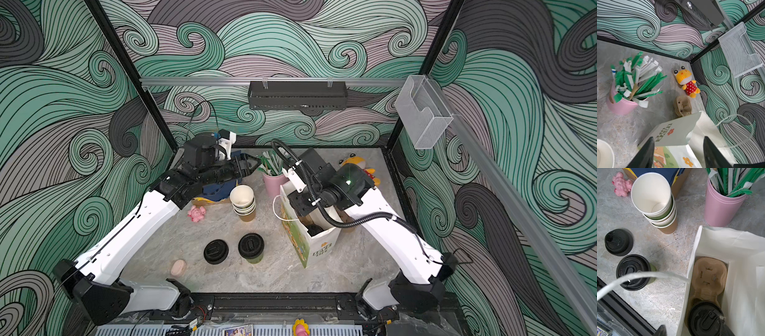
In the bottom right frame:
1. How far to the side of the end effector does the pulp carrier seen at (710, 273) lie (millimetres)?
right by 60
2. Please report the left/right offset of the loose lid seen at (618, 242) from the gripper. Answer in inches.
left by 9.9
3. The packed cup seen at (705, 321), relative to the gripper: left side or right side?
right
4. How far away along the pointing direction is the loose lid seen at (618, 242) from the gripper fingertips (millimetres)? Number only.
324
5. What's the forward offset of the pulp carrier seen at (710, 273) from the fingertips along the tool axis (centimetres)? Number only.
25.1
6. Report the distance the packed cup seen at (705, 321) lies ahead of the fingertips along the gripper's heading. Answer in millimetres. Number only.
116
